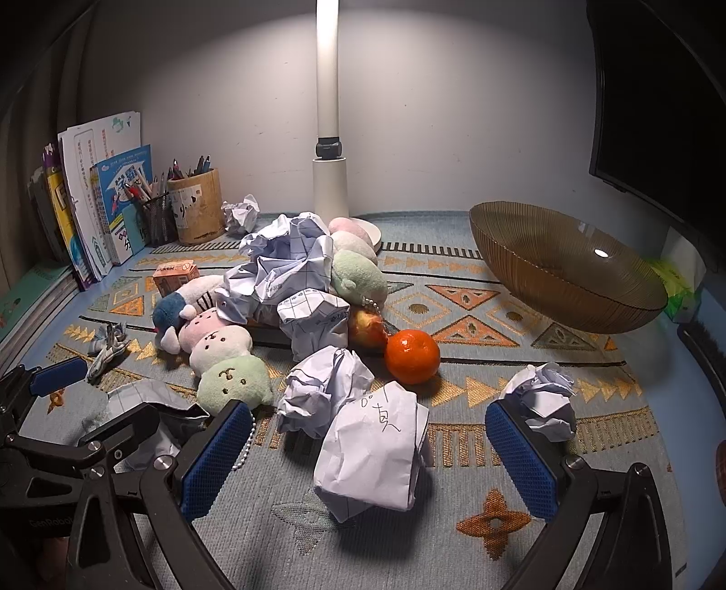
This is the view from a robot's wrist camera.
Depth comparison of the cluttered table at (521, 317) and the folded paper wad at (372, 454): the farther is the cluttered table.
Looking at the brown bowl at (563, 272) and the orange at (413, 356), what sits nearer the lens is the orange.
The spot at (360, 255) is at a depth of 199mm.
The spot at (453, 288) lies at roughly 293mm from the camera.
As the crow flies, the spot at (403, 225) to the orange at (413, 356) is 310mm.
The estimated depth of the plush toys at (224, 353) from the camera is 177mm.
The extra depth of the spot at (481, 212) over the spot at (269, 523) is 209mm.
